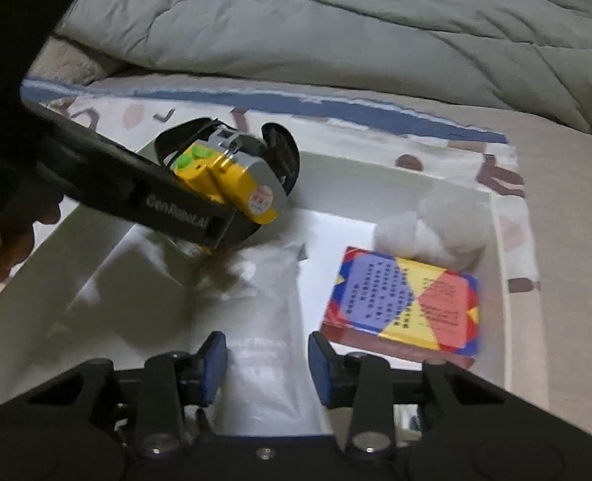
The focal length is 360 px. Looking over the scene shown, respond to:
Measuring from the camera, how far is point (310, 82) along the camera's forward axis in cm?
48.5

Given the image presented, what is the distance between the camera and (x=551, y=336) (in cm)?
20.4

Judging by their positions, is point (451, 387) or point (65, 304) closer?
point (451, 387)

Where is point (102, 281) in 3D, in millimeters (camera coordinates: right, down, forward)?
(-139, 29, 233)

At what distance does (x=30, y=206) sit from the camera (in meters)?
0.12

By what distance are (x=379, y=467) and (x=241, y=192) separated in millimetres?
167

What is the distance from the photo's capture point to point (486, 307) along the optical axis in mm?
182

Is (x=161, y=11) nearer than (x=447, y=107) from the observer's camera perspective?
No

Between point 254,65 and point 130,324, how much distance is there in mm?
427

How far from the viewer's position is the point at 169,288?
228 millimetres

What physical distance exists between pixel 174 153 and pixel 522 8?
528 mm

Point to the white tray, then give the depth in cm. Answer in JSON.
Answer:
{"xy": [105, 247], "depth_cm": 24.8}

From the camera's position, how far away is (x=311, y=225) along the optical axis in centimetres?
26.6

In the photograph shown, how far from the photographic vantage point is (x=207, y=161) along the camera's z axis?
19.8 cm

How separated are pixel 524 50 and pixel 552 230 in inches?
11.45

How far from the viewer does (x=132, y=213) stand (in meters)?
0.12

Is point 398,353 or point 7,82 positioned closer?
point 7,82

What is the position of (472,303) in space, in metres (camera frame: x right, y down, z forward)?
(0.106, 0.037, 0.196)
